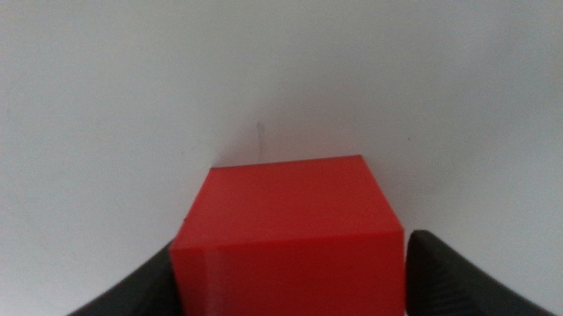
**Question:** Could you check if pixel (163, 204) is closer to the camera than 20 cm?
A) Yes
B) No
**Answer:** A

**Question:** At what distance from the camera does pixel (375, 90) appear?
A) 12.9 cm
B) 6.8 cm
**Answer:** A

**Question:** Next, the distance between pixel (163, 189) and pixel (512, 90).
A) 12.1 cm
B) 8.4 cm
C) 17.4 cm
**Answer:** A

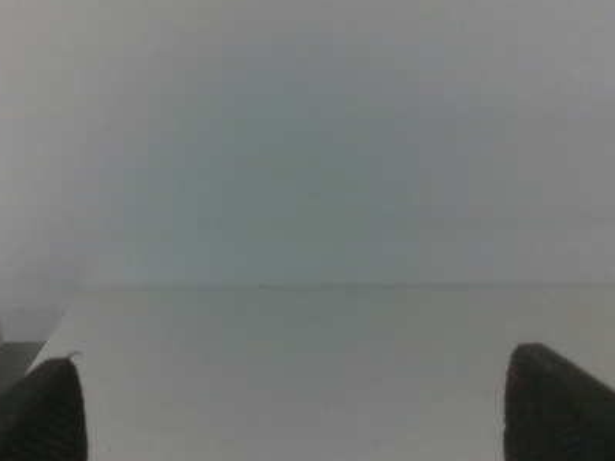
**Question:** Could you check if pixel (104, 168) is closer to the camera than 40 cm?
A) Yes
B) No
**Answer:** B

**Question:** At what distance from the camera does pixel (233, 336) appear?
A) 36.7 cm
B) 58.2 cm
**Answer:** B

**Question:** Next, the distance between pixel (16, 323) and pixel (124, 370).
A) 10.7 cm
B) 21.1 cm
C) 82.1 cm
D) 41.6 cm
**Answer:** B

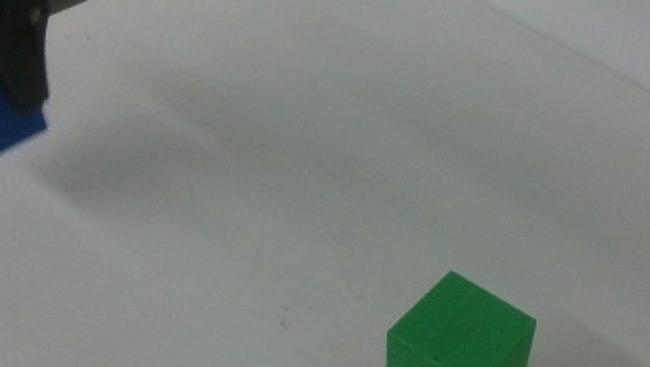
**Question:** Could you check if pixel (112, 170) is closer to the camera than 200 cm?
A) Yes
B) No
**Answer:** A

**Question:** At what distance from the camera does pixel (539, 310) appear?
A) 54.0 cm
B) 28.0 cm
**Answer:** A

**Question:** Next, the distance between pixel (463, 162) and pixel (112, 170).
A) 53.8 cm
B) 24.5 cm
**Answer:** B

